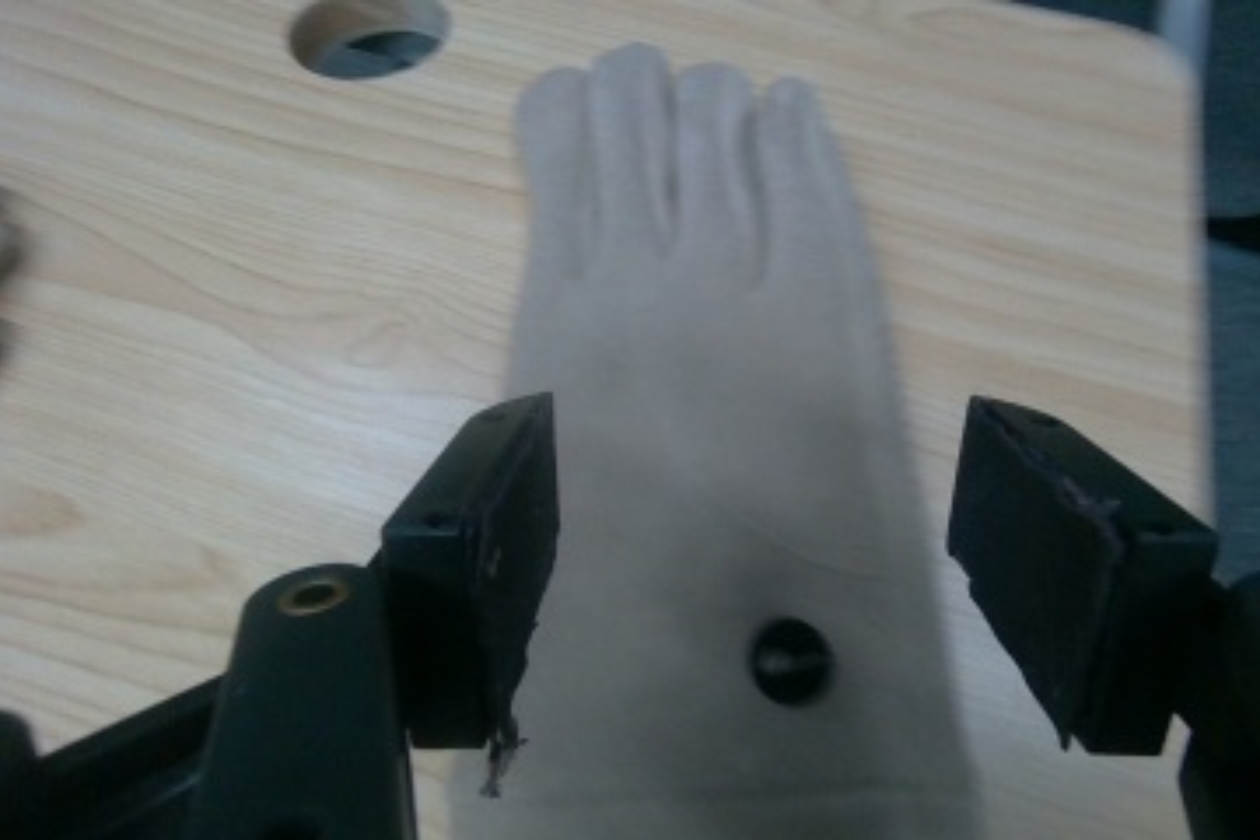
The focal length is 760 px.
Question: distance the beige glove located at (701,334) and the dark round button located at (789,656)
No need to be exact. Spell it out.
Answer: Seven centimetres

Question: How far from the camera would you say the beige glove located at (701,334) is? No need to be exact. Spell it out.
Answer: Sixteen centimetres

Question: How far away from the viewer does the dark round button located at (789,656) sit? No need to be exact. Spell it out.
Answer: Thirteen centimetres

